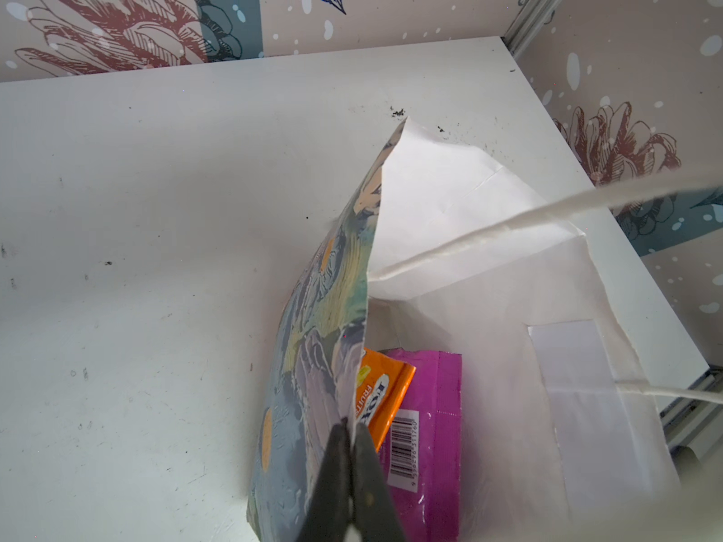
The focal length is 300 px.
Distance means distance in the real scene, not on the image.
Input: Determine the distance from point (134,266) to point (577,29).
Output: around 84.6 centimetres
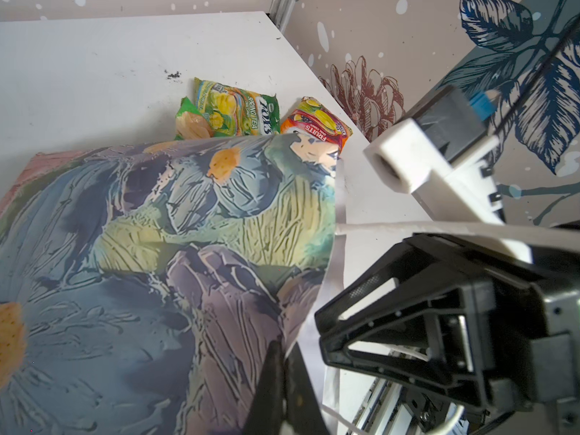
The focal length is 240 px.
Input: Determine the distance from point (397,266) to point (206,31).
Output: around 57.7 centimetres
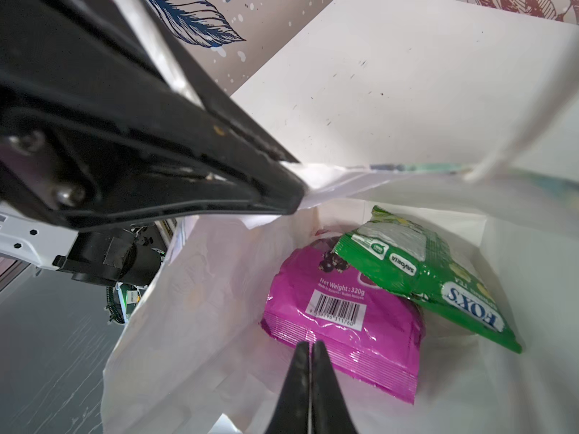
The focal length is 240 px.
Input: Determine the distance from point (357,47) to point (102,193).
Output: around 59.4 centimetres
